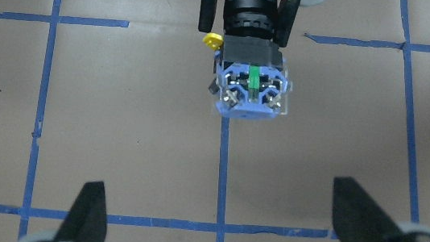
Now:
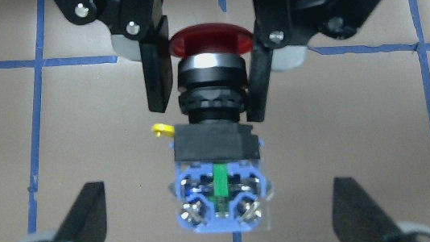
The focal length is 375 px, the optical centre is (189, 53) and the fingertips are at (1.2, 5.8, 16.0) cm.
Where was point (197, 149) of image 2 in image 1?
[239, 53]
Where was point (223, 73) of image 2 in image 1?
[262, 3]
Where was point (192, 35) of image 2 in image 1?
out of view
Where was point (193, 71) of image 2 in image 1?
[239, 0]
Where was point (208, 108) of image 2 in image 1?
[249, 27]
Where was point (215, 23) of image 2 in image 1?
out of view
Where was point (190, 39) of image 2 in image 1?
out of view
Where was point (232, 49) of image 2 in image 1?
out of view
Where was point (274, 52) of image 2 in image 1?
out of view
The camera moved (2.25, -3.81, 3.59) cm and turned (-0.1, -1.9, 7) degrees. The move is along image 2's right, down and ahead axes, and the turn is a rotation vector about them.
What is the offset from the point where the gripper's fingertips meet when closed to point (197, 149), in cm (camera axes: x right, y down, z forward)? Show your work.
In image 1: (239, 53)
Lens distortion: small
Without the rotation = (239, 53) rotated by (0.1, 1.9, -7) degrees = (251, 45)
Shift in y = 45 - 149 = -104 px
Pixels from centre = 45 - 53 = -8 px
Depth = (focal length * move down - pixels from centre * move ahead) / shift = (375 * (-3.81) - (-8) * 3.59) / (-104) = (-1428.75 - (-28.72)) / (-104) = -1400.03 / (-104) = 13.5 cm
Right of the camera = (x - centre x) * depth / focal length = (197 - 189) * 13.5 / 375 = 0.3 cm
Down from the camera = (y - centre y) * depth / focal length = (149 - 53) * 13.5 / 375 = 3.5 cm
From the fingertips = (right, down, depth) - fingertips = (0.3, 3.5, 13.5) - (1.2, 5.8, 16.0) = (-0.9, -2.3, -2.5) cm
If I closed now, would that point be between the fingertips? no
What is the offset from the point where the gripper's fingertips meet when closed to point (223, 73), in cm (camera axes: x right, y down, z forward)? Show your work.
In image 1: (262, 3)
Lens distortion: small
Without the rotation = (262, 3) rotated by (0.1, 1.9, -7) degrees = (268, -7)
Shift in y = -7 - 73 = -80 px
Pixels from centre = -7 - 53 = -60 px
Depth = (focal length * move down - pixels from centre * move ahead) / shift = (375 * (-3.81) - (-60) * 3.59) / (-80) = (-1428.75 - (-215.4)) / (-80) = -1213.35 / (-80) = 15.2 cm
Right of the camera = (x - centre x) * depth / focal length = (223 - 189) * 15.2 / 375 = 1.4 cm
Down from the camera = (y - centre y) * depth / focal length = (73 - 53) * 15.2 / 375 = 0.8 cm
From the fingertips = (right, down, depth) - fingertips = (1.4, 0.8, 15.2) - (1.2, 5.8, 16.0) = (0.2, -5.0, -0.8) cm
If I closed now, would that point be between the fingertips? no
